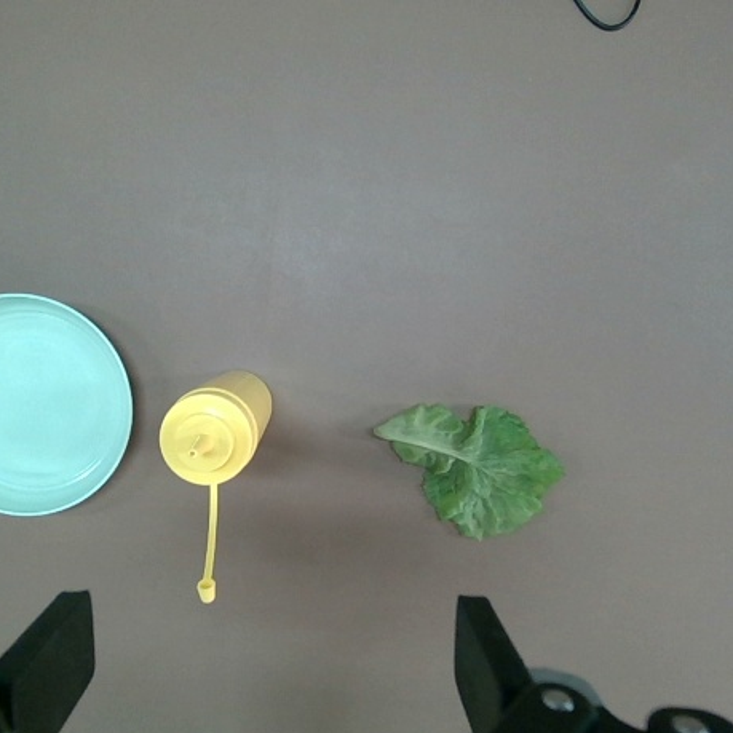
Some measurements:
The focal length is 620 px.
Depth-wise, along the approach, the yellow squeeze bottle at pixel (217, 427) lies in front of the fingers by twenty-four centimetres.
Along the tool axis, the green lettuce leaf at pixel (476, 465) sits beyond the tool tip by thirty-eight centimetres.
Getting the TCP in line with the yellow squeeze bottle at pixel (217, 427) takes five centimetres to the left and one centimetre up.
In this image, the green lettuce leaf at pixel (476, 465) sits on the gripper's right.
